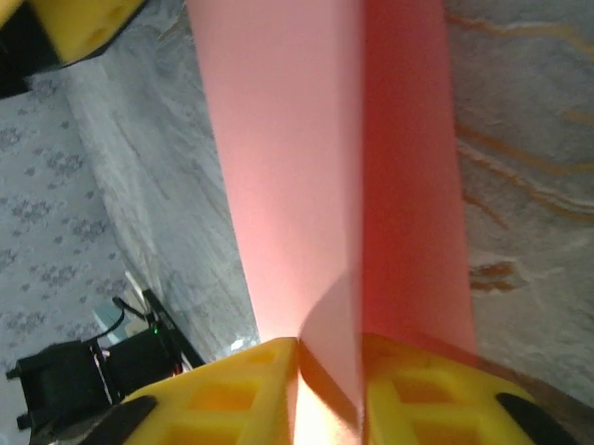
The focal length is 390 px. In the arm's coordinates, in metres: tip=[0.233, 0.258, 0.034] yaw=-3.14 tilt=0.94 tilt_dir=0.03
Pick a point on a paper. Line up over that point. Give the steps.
Paper: pixel (290, 135)
Where the gripper would land: (328, 351)
Offset right in the image ≈ -0.036 m
Offset up in the image ≈ 0.042 m
Image right, in the arm's axes = (cos(yaw), sin(yaw)) = (cos(-3.14), sin(-3.14)) = (-1.000, -0.002)
Image up, in the arm's axes = (-sin(yaw), cos(yaw)) = (0.002, -1.000)
Move = offset right · image right + offset up · image up = -0.036 · (-1.000, -0.002) + 0.042 · (0.002, -1.000) = (0.036, -0.042) m
Target = tip + move = (0.233, 0.258) + (0.036, -0.042) = (0.269, 0.216) m
Distance to move = √(0.036² + (-0.042)²) = 0.055 m
Lined up to begin with (within 0.02 m)? 0.055 ≥ 0.02, so no
